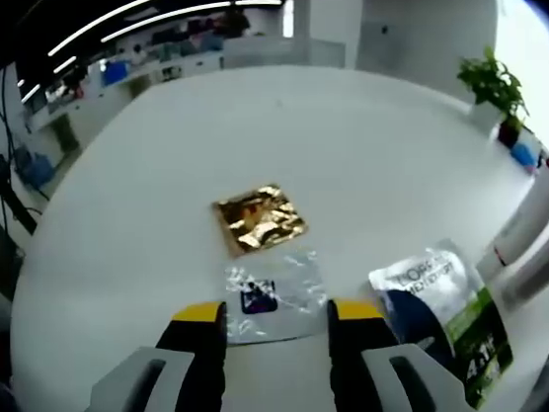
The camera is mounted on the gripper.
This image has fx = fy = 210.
Width of the gold sachet please. Answer in cm. No need to be exact.
About 6 centimetres
what is distance of the gold sachet to the camera
Answer in cm. No need to be exact.
About 17 centimetres
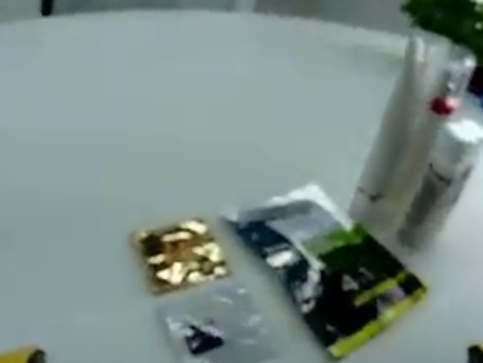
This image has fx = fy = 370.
Width of the gold packet please. Answer in cm. No need to be exact.
About 6 centimetres
what is distance of the potted plant to the camera
Answer in cm. No need to be exact.
About 82 centimetres
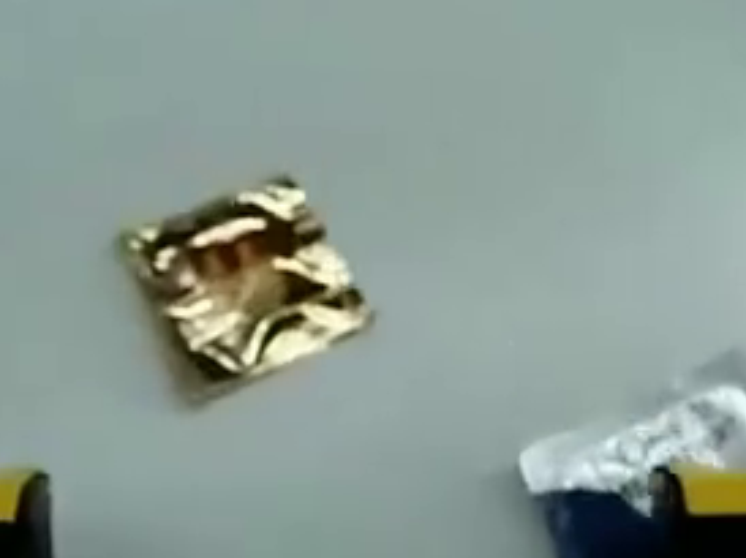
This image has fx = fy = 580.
what is distance of the gold packet to the camera
Answer in cm. No need to be exact.
About 18 centimetres
